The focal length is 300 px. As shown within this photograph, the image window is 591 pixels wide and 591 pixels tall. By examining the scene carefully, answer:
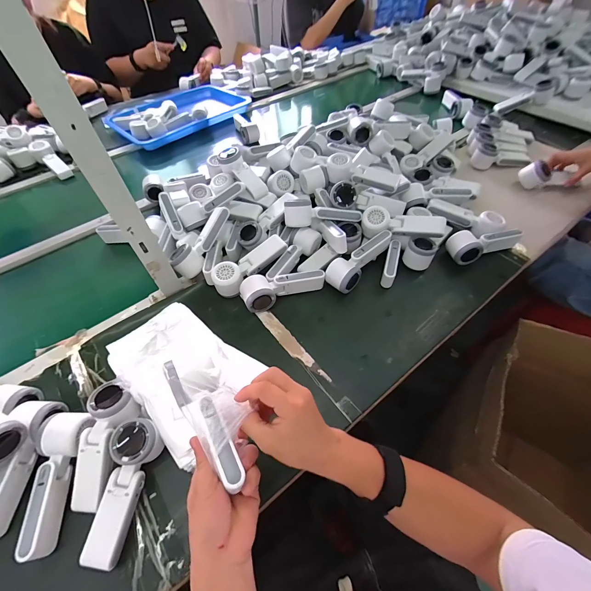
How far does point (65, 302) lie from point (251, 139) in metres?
0.73

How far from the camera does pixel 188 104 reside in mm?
1206

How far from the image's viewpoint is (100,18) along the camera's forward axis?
151.0cm

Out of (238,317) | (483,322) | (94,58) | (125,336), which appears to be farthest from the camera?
(94,58)

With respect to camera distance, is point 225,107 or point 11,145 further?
point 225,107

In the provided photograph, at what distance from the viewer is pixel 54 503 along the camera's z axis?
393mm

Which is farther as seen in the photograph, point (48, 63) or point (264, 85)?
point (264, 85)

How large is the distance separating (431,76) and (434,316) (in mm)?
1037

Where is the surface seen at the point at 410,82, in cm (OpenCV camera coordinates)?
(46.4, -85.7, 119.7)

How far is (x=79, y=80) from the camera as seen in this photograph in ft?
3.79

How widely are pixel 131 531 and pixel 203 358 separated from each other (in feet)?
0.83

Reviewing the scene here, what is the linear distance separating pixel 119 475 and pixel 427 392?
1.08 meters

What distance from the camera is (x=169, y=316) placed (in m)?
0.52

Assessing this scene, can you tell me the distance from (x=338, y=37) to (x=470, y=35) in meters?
0.77

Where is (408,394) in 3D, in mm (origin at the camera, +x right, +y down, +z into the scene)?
(449, 391, 1177)

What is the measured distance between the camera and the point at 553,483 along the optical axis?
1078mm

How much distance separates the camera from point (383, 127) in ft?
2.60

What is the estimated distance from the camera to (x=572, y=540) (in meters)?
0.51

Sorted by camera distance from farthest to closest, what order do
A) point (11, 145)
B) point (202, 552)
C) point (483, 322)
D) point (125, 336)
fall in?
point (483, 322), point (11, 145), point (125, 336), point (202, 552)

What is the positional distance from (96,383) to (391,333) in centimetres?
52.8

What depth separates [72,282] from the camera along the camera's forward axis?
2.158 ft

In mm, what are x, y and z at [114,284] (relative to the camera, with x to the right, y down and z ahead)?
(-399, -24, 655)

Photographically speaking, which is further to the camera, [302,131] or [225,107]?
[225,107]
